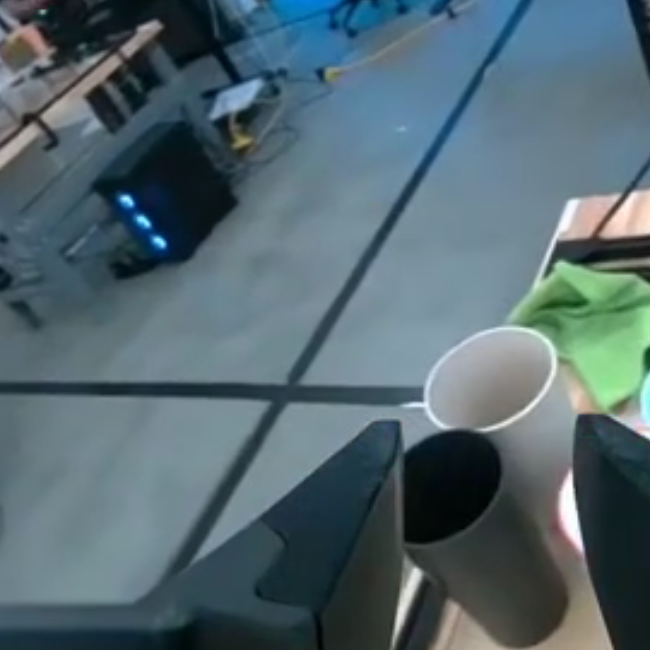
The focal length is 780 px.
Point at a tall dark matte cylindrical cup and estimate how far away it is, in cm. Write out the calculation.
Location: (477, 547)
Edge pixels: (423, 572), (528, 517)
Span in pixels = sqrt((528 - 423)^2 + (572 - 517)^2) = 119 px
Actual span ≈ 6.3 cm
Depth = focal length * actual span / span in pixels = 780 * 6.3 / 119 = 41.3 cm
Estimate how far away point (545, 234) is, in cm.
256.7
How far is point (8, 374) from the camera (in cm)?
360.3
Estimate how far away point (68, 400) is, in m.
3.16
